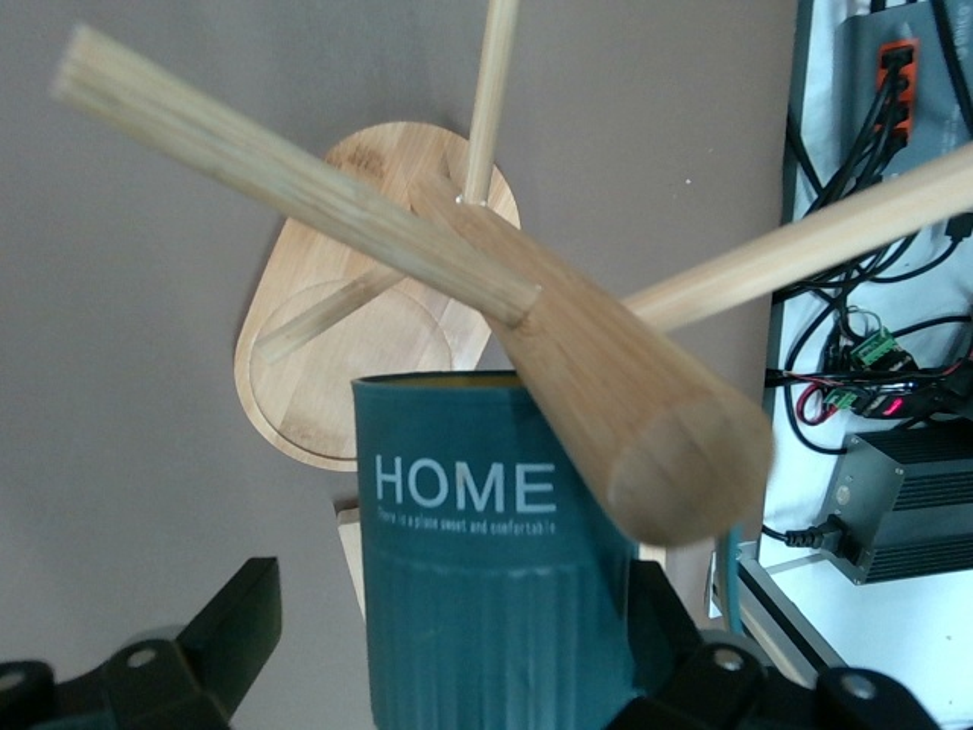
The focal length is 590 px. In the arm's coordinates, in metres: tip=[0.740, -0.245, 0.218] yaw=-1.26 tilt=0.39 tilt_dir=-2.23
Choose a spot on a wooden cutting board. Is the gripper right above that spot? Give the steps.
Wooden cutting board: pixel (295, 396)
Going straight down, the gripper lands at: (454, 594)
Offset right in the image ~ -0.061 m
Offset up in the image ~ -0.030 m (as if seen from straight overhead; perspective puts the point's pixel above the landing spot)
Image right, in the arm's axes = (cos(yaw), sin(yaw)) = (cos(-1.26), sin(-1.26)) = (0.306, -0.952)
Image up, in the arm's axes = (-sin(yaw), cos(yaw)) = (0.952, 0.306)
Move = offset right * image right + offset up * image up = -0.061 * (0.306, -0.952) + (-0.030) * (0.952, 0.306) = (-0.047, 0.049) m
New position = tip + move = (0.740, -0.245) + (-0.047, 0.049) = (0.693, -0.196) m
Distance to move = sqrt((-0.047)**2 + 0.049**2) = 0.068 m
Lined up (within 0.02 m)? 0.068 >= 0.02, so no
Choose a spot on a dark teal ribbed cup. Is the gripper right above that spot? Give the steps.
Dark teal ribbed cup: pixel (497, 563)
Going straight down, the gripper lands at: (454, 594)
Offset right in the image ~ 0.006 m
Offset up in the image ~ 0.035 m
Image right, in the arm's axes = (cos(yaw), sin(yaw)) = (cos(-1.26), sin(-1.26)) = (0.306, -0.952)
Image up, in the arm's axes = (-sin(yaw), cos(yaw)) = (0.952, 0.306)
Move = offset right * image right + offset up * image up = 0.006 * (0.306, -0.952) + 0.035 * (0.952, 0.306) = (0.035, 0.005) m
New position = tip + move = (0.740, -0.245) + (0.035, 0.005) = (0.775, -0.240) m
Distance to move = sqrt(0.035**2 + 0.005**2) = 0.035 m
Lined up (within 0.02 m)? 0.035 >= 0.02, so no
